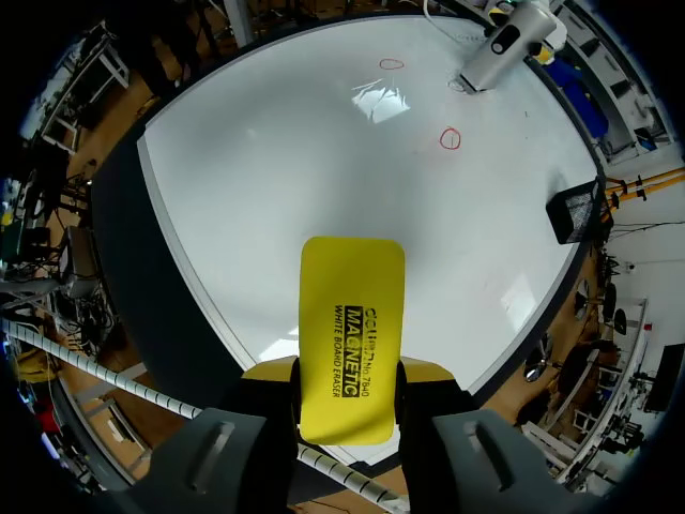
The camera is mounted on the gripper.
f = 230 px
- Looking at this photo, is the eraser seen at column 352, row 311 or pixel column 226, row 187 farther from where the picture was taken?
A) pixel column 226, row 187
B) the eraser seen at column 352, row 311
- A
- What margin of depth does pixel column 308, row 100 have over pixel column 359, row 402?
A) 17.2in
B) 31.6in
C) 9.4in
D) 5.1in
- D
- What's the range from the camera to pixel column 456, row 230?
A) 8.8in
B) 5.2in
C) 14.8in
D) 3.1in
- A
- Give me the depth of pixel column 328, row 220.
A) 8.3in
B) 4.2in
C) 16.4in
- A
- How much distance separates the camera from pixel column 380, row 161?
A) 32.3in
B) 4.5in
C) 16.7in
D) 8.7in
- D
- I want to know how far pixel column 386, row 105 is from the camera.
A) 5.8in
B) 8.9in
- B
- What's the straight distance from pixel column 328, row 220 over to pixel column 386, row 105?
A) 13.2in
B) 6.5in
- B
